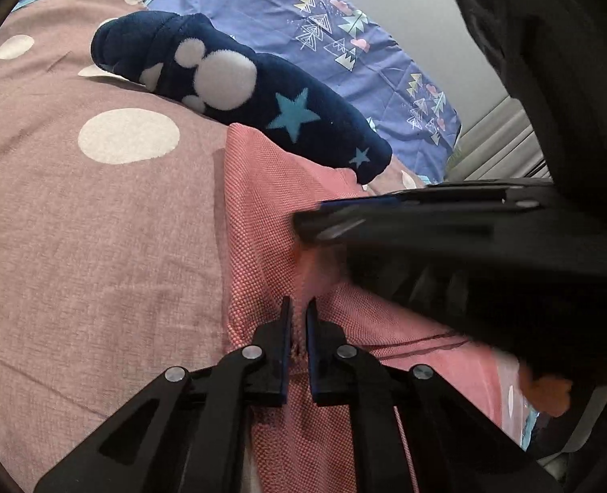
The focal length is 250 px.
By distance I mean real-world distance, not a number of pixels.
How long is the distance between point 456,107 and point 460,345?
1.52 m

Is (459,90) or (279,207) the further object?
(459,90)

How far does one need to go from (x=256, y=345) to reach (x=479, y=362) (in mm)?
321

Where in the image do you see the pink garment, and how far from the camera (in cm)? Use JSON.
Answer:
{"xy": [262, 206], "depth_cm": 13.3}

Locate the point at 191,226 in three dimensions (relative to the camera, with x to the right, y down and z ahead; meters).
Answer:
(-0.055, -0.010, 0.113)

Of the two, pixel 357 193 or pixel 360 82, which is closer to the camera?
pixel 357 193

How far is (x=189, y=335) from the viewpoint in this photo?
0.280 ft

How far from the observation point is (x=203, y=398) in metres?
0.06

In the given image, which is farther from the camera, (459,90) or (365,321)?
(459,90)

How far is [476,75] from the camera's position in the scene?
937 millimetres

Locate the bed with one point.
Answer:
[81, 230]

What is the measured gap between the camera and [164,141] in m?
0.13

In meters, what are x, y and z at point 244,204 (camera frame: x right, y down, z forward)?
(-0.030, -0.021, 0.123)

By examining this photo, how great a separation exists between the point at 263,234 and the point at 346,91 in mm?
876

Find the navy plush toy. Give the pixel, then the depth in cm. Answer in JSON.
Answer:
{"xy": [238, 86], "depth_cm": 19.1}

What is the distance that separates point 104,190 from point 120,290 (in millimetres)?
52

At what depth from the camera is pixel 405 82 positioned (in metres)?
0.83

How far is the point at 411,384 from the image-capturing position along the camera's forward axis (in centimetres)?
6.3

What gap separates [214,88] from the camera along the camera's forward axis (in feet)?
0.62

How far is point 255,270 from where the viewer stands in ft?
0.36
